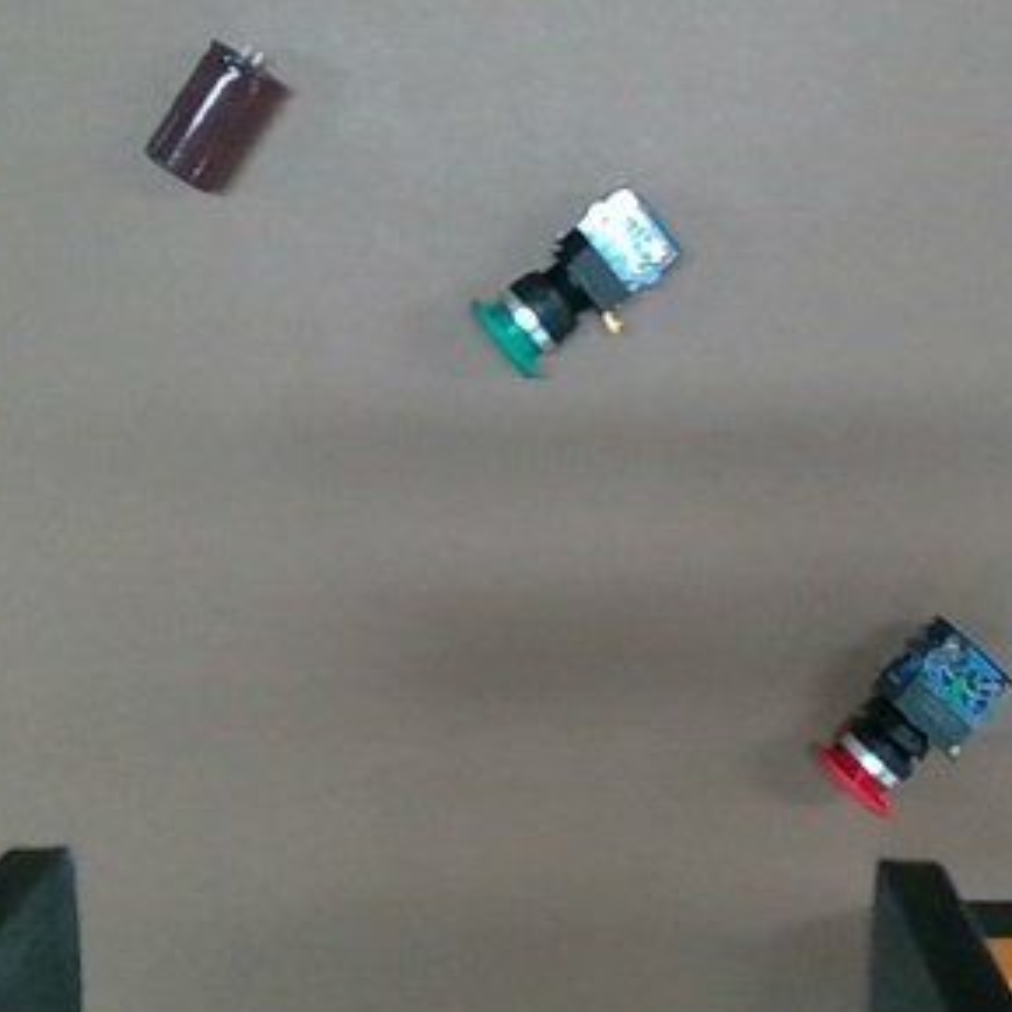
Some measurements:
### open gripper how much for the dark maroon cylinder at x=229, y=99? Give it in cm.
3.2 cm

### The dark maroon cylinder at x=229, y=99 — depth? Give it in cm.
50.6 cm

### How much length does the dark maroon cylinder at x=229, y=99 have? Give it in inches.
2.2 in

